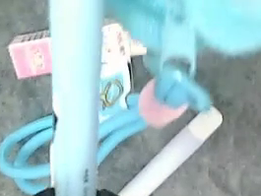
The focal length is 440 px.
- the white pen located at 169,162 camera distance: 22.2cm
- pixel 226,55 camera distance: 21.5cm
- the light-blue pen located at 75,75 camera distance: 10.6cm
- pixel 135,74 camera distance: 21.4cm
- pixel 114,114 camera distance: 21.7cm
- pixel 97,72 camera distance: 10.8cm
